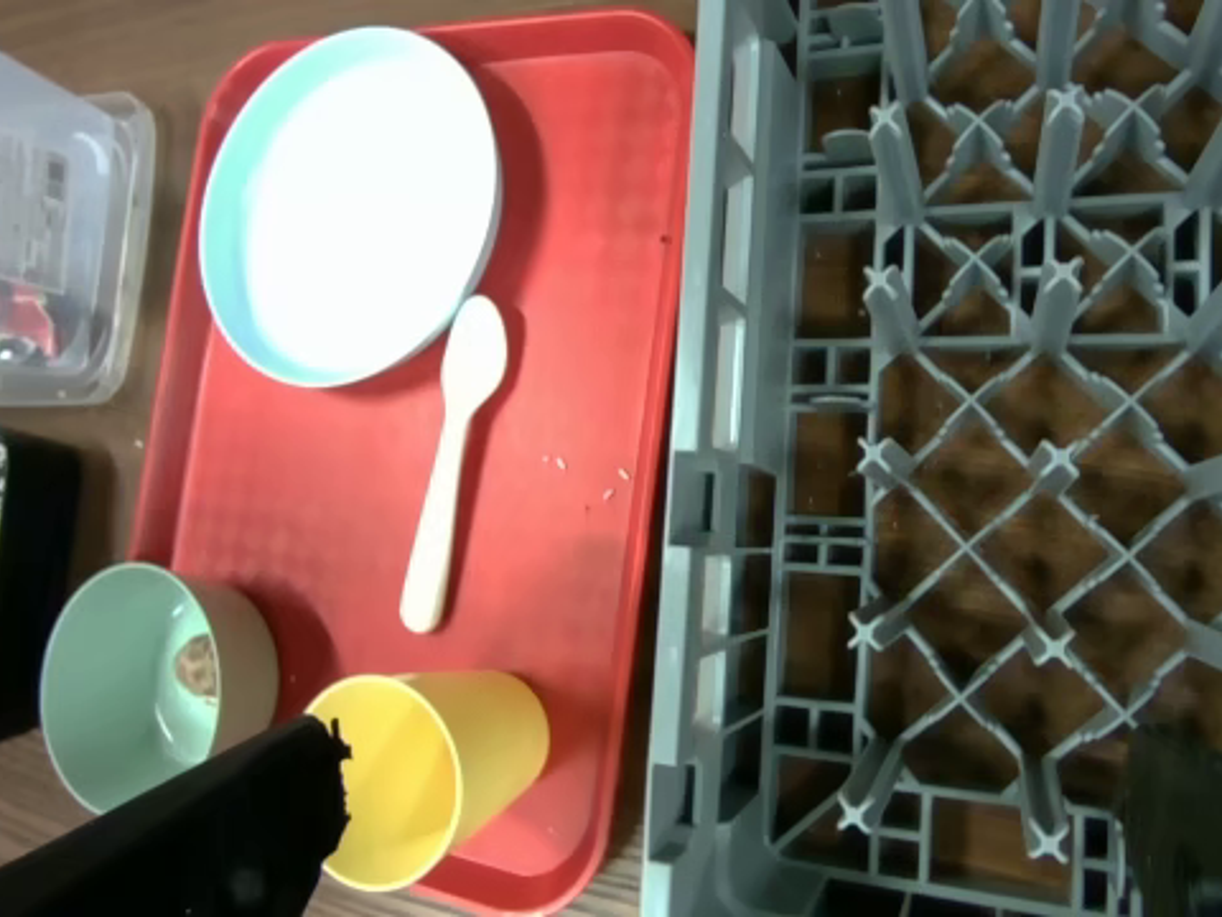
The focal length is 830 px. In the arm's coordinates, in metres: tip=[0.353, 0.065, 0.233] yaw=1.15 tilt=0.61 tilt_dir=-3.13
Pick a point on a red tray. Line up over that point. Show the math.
Red tray: at (286, 472)
Going straight down, the gripper lands at: (880, 635)
Gap right in the picture ≈ -0.314 m
Gap up in the picture ≈ 0.064 m
Picture right, in the arm's axes = (cos(yaw), sin(yaw)) = (cos(1.15), sin(1.15)) = (0.408, 0.913)
Picture up, in the arm's axes = (-sin(yaw), cos(yaw)) = (-0.913, 0.408)
Move = gap right × picture right + gap up × picture up = -0.314 × (0.408, 0.913) + 0.064 × (-0.913, 0.408) = (-0.187, -0.261) m
Target = tip + move = (0.353, 0.065) + (-0.187, -0.261) = (0.166, -0.196) m
Distance to move = √((-0.187)² + (-0.261)²) = 0.321 m
Lined up before the move (within 0.02 m)? 0.321 ≥ 0.02, so no
